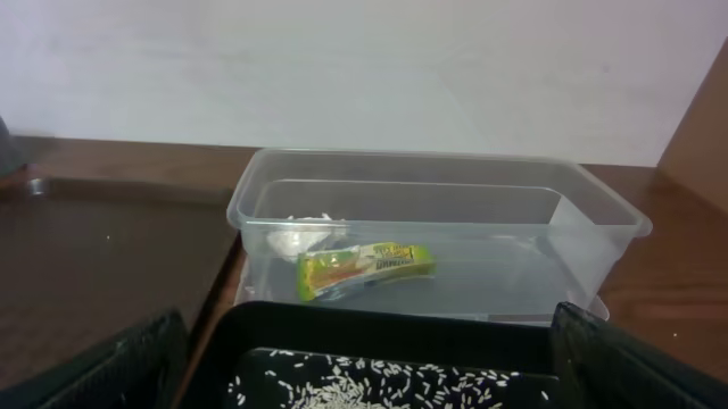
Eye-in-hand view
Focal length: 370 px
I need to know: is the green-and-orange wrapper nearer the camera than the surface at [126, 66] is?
yes
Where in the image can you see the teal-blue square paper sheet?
I don't see any teal-blue square paper sheet in this image.
